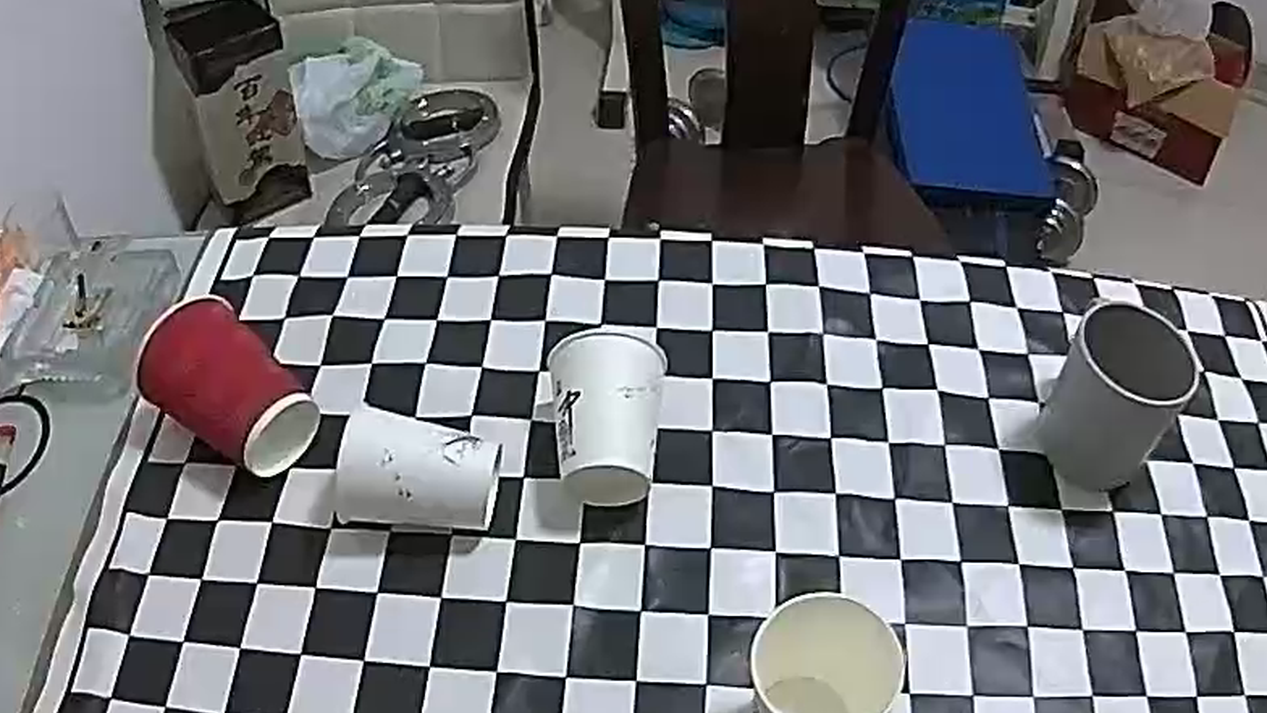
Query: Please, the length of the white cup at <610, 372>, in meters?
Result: About 0.108 meters
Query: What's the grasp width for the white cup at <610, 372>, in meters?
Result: About 0.062 meters
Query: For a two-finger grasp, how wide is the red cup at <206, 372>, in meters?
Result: About 0.073 meters
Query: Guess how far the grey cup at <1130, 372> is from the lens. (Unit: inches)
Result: About 22.9 inches
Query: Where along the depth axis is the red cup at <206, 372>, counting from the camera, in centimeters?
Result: About 61.5 centimeters
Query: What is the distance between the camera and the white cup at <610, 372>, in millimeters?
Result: About 597 millimeters
